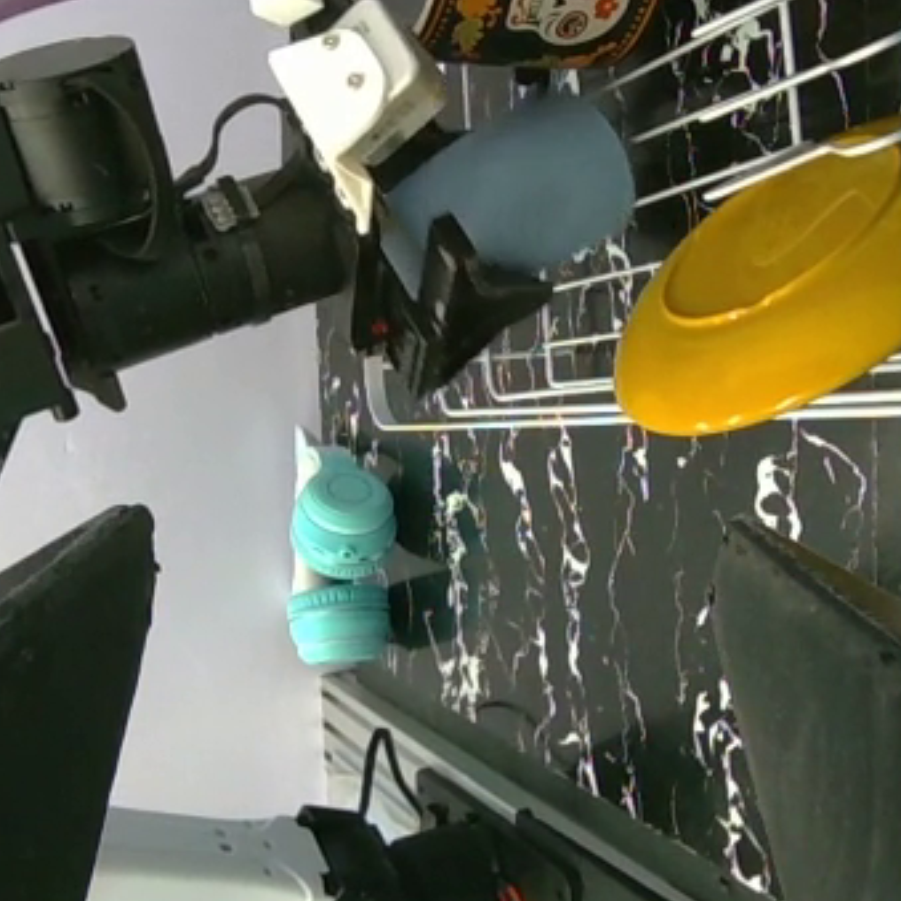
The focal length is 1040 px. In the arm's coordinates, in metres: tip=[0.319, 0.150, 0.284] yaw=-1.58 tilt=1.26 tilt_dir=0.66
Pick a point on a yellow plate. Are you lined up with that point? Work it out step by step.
Yellow plate: at (793, 288)
Going straight down, the gripper lands: right of the image
Offset right in the image: about -0.084 m
Offset up in the image: about 0.046 m
Image right, in the arm's axes = (cos(yaw), sin(yaw)) = (cos(-1.58), sin(-1.58)) = (-0.009, -1.000)
Image up, in the arm's axes = (-sin(yaw), cos(yaw)) = (1.000, -0.009)
Move = offset right * image right + offset up * image up = -0.084 * (-0.009, -1.000) + 0.046 * (1.000, -0.009) = (0.047, 0.084) m
Target = tip + move = (0.319, 0.150) + (0.047, 0.084) = (0.366, 0.234) m
Distance to move = sqrt(0.047^2 + 0.084^2) = 0.096 m
Lined up (within 0.02 m)? 0.096 >= 0.02, so no
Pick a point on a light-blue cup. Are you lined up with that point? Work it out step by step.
Light-blue cup: at (535, 182)
Going straight down, the gripper lands: right of the image
Offset right in the image: about -0.218 m
Offset up in the image: about 0.099 m
Image right, in the arm's axes = (cos(yaw), sin(yaw)) = (cos(-1.58), sin(-1.58)) = (-0.009, -1.000)
Image up, in the arm's axes = (-sin(yaw), cos(yaw)) = (1.000, -0.009)
Move = offset right * image right + offset up * image up = -0.218 * (-0.009, -1.000) + 0.099 * (1.000, -0.009) = (0.101, 0.217) m
Target = tip + move = (0.319, 0.150) + (0.101, 0.217) = (0.420, 0.367) m
Distance to move = sqrt(0.101^2 + 0.217^2) = 0.239 m
Lined up (within 0.02 m)? 0.239 >= 0.02, so no
